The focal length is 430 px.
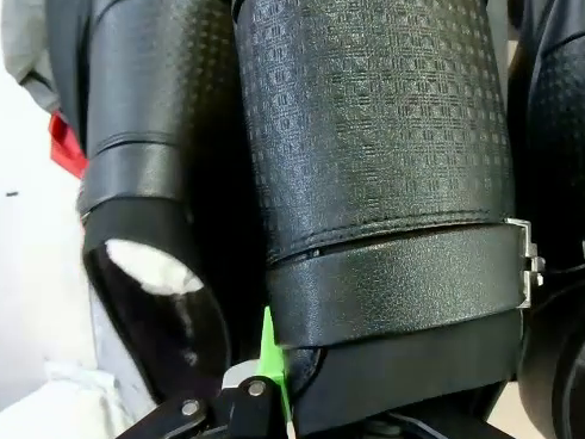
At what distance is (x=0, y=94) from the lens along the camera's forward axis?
1.561 metres

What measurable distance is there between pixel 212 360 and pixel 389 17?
0.657ft

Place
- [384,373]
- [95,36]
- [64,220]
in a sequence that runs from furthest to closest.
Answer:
1. [64,220]
2. [95,36]
3. [384,373]

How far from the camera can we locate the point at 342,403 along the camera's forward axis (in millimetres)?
91

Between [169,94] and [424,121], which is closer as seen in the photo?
[424,121]

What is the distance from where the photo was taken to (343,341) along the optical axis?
91mm

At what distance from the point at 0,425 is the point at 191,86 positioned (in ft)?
5.430

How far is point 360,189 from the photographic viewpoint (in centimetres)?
9.3

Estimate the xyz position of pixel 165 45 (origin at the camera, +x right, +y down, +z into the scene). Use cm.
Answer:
(-5.4, -7.3, 16.8)

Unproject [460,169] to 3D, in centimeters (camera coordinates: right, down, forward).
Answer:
(3.8, -1.1, 9.2)

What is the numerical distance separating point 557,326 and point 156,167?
17.9cm

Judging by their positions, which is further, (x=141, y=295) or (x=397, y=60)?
(x=141, y=295)

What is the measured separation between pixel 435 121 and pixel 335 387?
0.064 metres

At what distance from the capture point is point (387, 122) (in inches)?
3.63

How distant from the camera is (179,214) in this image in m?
0.156

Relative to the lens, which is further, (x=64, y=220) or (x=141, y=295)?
(x=64, y=220)

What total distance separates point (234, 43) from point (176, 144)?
56 millimetres

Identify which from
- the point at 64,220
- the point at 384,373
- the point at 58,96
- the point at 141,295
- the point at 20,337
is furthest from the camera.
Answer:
the point at 20,337

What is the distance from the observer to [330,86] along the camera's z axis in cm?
9.5

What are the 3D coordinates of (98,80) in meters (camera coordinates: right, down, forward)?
(-0.089, -0.064, 0.178)

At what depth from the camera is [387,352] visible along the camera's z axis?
0.089m

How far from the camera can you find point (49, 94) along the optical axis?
65.2cm
